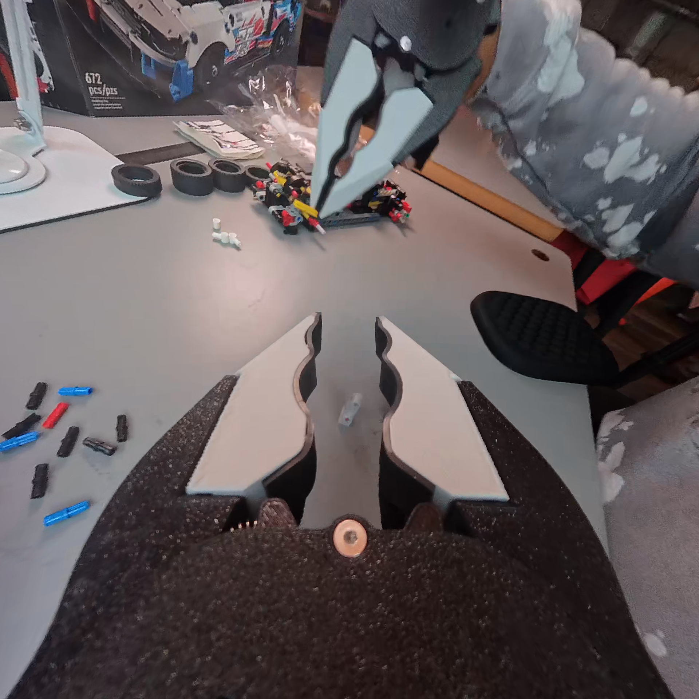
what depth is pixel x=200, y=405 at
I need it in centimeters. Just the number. 8.5
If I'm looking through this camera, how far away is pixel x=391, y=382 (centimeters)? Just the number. 10.1
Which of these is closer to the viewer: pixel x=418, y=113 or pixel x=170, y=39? pixel x=418, y=113
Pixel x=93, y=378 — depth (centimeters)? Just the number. 18.9
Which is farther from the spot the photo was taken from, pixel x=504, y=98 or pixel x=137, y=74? pixel x=137, y=74
